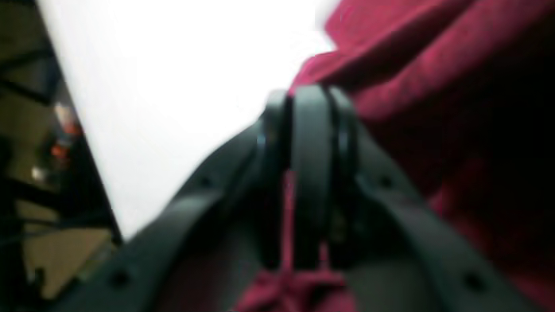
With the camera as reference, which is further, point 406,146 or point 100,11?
point 100,11

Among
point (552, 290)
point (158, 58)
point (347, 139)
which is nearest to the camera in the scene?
point (347, 139)

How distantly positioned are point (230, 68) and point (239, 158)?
0.264m

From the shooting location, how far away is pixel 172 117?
410 millimetres

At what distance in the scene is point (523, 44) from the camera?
0.173 m

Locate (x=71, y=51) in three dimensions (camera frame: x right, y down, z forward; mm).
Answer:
(-266, -136, 567)

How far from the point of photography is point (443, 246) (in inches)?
2.72

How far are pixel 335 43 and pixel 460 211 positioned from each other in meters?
0.127

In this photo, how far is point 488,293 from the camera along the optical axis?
0.060 metres

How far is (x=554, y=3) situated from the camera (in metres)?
0.160

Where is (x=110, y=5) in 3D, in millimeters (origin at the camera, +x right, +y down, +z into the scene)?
(-186, -169, 486)

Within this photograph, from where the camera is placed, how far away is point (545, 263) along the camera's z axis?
0.193m

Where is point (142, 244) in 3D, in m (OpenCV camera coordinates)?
(-0.022, 0.014, 0.071)

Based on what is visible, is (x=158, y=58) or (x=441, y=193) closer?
(x=441, y=193)

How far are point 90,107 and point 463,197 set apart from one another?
18.29 inches

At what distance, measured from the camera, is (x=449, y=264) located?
0.214 feet

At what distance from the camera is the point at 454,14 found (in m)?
0.200

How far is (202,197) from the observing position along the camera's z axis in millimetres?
83

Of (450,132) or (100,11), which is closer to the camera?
(450,132)

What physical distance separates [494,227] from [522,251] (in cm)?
1.6

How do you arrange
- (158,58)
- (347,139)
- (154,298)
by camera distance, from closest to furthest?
1. (154,298)
2. (347,139)
3. (158,58)

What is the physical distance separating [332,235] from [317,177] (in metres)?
0.014

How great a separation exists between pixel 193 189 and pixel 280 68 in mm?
234
